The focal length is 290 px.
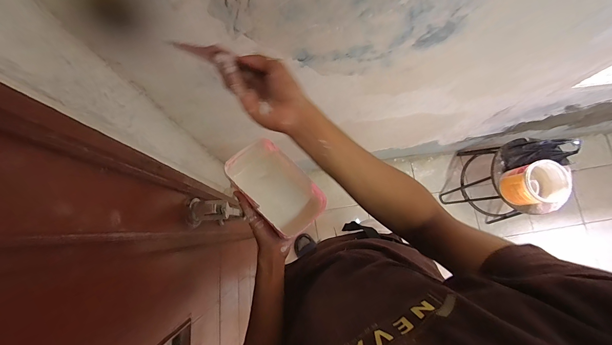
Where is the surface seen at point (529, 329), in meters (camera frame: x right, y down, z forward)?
(0.166, 0.117, 0.215)

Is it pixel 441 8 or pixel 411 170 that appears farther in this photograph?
pixel 411 170

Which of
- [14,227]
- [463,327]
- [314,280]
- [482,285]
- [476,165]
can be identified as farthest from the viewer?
[476,165]

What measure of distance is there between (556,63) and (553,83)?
16.0 centimetres

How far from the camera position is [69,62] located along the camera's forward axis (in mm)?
410

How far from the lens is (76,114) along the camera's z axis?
408 millimetres

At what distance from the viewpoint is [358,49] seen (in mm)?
565

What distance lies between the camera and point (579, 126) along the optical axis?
4.753 feet

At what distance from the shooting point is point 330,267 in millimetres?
482

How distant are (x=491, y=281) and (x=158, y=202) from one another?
40.7cm

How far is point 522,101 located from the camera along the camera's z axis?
100.3 centimetres

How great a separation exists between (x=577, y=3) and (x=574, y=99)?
0.75 m

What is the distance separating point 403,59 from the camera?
623 mm

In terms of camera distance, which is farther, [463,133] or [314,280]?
[463,133]

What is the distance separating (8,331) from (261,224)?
332 millimetres

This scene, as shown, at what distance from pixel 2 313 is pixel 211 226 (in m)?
0.41

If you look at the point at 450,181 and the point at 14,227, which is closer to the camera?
the point at 14,227

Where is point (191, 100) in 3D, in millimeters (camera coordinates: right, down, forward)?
(-305, -191, 772)

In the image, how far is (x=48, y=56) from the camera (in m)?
0.38

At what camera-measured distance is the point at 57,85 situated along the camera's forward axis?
382 mm

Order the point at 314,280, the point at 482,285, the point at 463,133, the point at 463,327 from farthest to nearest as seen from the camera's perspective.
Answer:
the point at 463,133
the point at 314,280
the point at 482,285
the point at 463,327

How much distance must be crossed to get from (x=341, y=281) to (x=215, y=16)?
432mm

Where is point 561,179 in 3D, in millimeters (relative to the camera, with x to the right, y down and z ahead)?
(932, 25, 1058)
